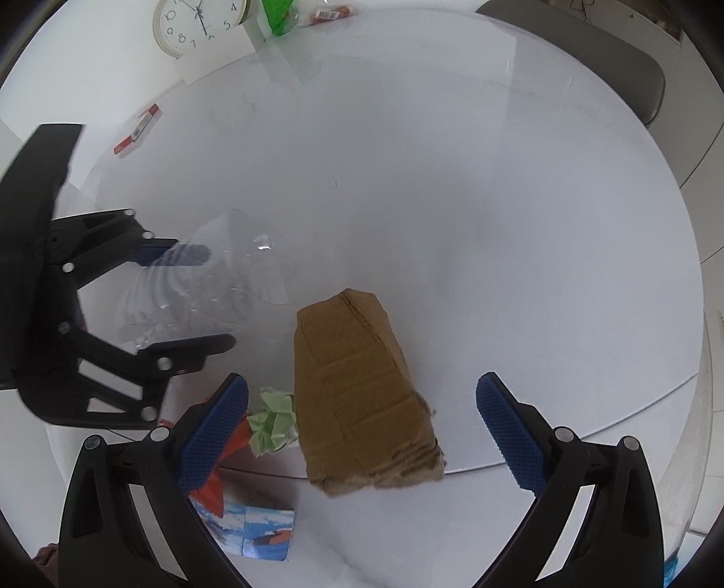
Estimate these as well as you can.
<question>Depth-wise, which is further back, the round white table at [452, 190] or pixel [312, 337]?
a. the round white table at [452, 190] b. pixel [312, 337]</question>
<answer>a</answer>
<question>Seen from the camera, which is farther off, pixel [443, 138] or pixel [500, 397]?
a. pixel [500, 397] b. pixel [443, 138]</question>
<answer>b</answer>
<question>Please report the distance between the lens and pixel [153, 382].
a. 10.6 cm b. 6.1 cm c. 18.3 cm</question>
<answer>a</answer>
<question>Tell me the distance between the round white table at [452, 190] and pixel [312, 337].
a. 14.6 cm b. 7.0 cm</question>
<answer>a</answer>
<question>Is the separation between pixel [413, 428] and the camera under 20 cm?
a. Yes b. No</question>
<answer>a</answer>
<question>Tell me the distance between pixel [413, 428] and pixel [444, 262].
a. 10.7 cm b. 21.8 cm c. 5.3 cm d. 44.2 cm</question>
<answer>a</answer>
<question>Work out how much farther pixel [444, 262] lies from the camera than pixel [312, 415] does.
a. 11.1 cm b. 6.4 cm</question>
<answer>b</answer>
